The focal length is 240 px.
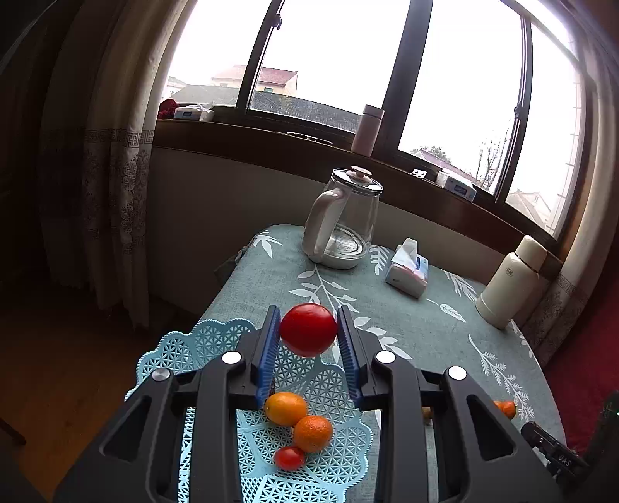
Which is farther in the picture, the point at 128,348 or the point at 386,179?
the point at 128,348

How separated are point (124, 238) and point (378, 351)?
36.99 inches

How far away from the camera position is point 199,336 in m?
0.215

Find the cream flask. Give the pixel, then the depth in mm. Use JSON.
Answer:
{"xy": [511, 281], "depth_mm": 429}

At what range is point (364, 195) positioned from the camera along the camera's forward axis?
1.454 ft

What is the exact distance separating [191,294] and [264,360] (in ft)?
3.396

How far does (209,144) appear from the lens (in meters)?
0.687

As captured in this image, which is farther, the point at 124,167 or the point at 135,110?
the point at 124,167

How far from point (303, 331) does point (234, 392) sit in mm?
49

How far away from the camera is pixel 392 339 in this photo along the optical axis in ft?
1.184

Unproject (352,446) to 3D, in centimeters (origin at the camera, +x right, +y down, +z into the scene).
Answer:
(4.2, 18.2, 16.8)

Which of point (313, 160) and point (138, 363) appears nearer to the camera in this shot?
point (138, 363)

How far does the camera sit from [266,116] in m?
0.752

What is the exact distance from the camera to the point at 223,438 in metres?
0.043

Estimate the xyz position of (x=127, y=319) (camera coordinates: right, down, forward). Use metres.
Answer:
(-0.896, 0.326, 0.911)

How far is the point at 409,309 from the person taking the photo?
17.16 inches

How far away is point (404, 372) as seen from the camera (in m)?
0.068

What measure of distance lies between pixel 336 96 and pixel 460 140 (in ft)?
1.644
